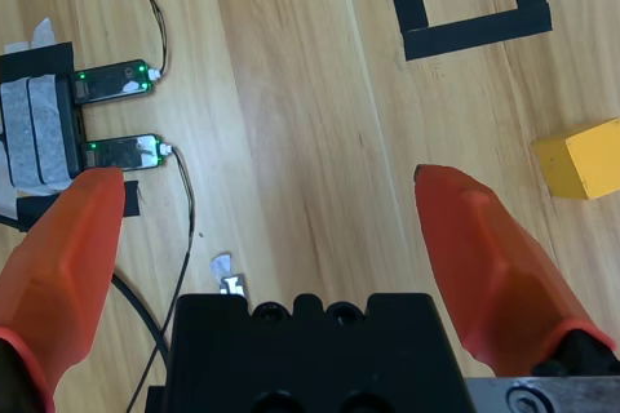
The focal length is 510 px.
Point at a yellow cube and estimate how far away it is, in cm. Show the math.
Pixel: (593, 160)
Opposite edges: (578, 128), (602, 195)
Size in pixels = sqrt((602 - 578)**2 + (195 - 128)**2) = 71 px
Actual size ~ 4.3 cm
Depth = focal length * actual size / size in pixels = 510 * 4.3 / 71 = 30.9 cm
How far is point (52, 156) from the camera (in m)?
0.341
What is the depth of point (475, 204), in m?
0.115
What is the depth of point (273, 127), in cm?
35.4
